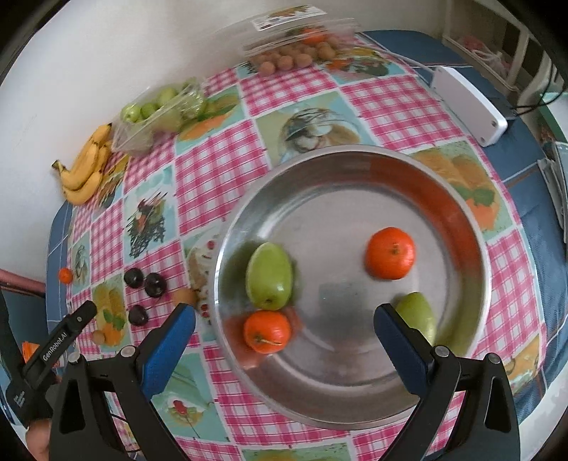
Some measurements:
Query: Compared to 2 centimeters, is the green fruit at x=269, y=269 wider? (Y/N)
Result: Y.
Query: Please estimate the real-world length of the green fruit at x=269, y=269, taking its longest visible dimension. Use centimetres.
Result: About 5.4 centimeters.
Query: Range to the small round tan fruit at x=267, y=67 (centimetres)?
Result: About 25.3 centimeters.
